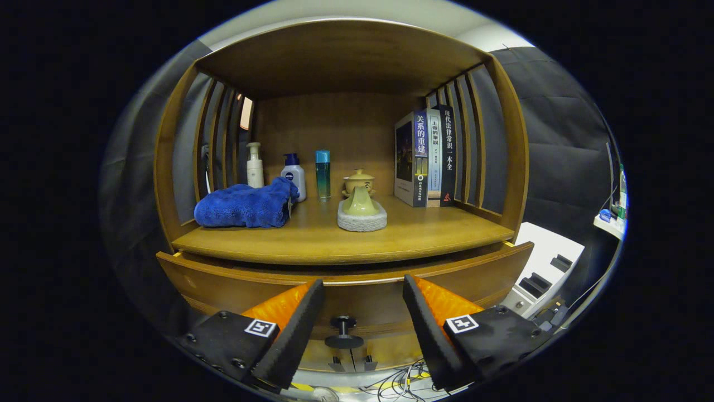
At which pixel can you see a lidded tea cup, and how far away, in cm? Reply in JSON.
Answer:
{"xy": [358, 181], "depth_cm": 43.2}

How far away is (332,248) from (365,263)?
1.66 inches

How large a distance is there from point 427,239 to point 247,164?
0.459 m

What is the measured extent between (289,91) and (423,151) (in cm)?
42.7

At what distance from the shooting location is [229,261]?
0.185m

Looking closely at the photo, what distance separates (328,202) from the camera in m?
0.439

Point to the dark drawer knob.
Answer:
(344, 331)

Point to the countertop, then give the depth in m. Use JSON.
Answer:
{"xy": [424, 237], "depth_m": 0.229}

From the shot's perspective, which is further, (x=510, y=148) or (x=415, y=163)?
(x=415, y=163)

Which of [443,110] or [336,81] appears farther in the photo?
[336,81]

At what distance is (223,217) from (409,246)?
0.886ft

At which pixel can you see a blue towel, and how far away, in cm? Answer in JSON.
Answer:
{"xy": [245, 205], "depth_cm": 23.2}

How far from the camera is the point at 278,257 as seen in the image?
0.587 feet

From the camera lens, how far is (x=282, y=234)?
0.238 meters

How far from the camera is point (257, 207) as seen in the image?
0.779 ft

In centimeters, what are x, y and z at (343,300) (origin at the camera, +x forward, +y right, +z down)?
(13.4, -1.6, 8.8)

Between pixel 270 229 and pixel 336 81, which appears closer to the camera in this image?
pixel 270 229

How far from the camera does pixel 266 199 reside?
248 mm

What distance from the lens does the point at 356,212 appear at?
0.257 meters

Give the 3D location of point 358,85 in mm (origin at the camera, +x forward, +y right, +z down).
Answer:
(400, -10, -395)

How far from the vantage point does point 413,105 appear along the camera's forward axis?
0.476 metres
